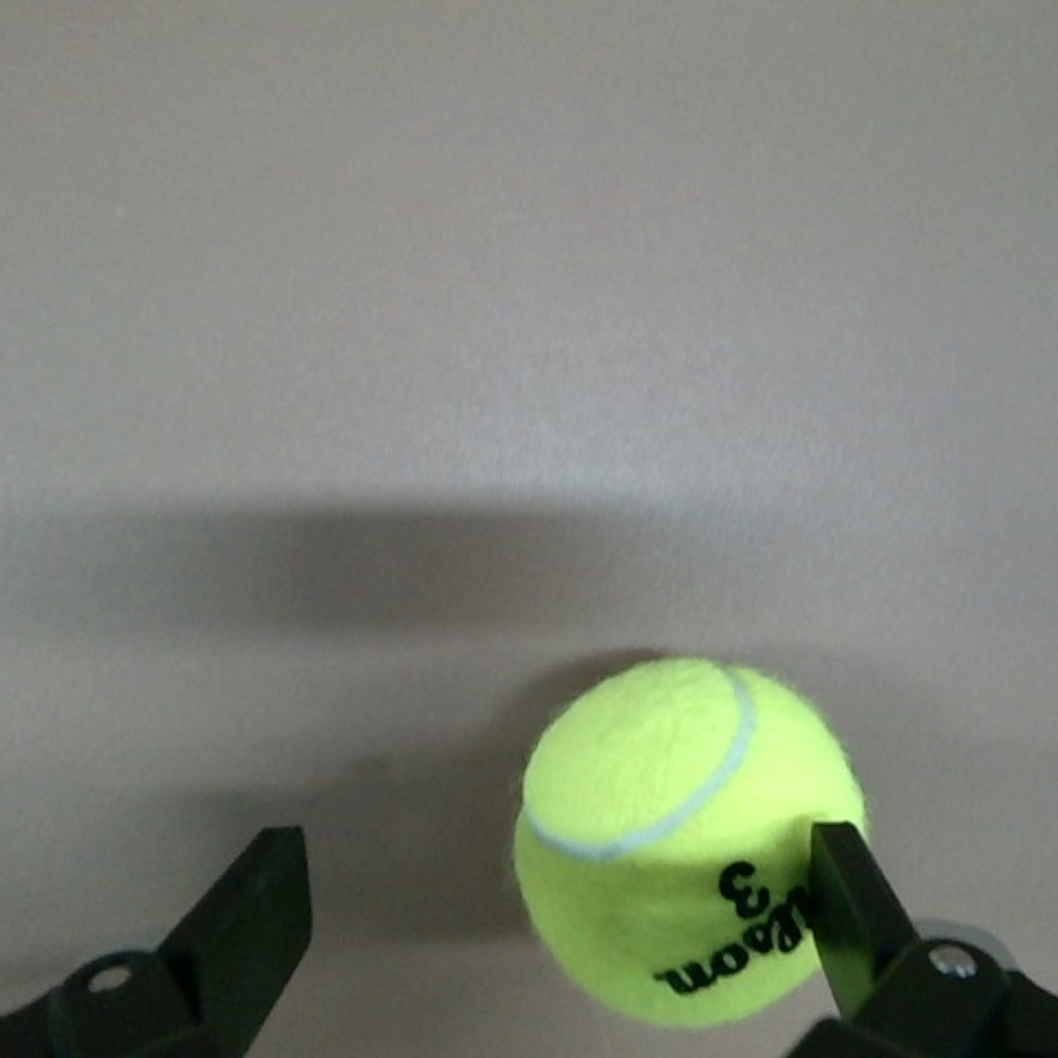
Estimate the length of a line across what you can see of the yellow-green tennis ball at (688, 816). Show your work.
Physical span ≈ 6.8 cm
Edge pixels: (623, 1011), (739, 669)
Apparent span = √((739 - 623)² + (1011 - 669)²) = 361 px
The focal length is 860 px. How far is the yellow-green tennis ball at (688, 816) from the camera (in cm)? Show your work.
Depth = focal length × physical span / apparent span = 860 × 6.8 / 361 = 16.2 cm
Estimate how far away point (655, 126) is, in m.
0.202
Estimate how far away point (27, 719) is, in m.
0.189
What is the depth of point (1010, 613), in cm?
20.7
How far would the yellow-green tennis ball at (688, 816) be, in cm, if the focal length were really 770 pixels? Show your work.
Depth = focal length × physical span / apparent span = 770 × 6.8 / 361 = 14.5 cm
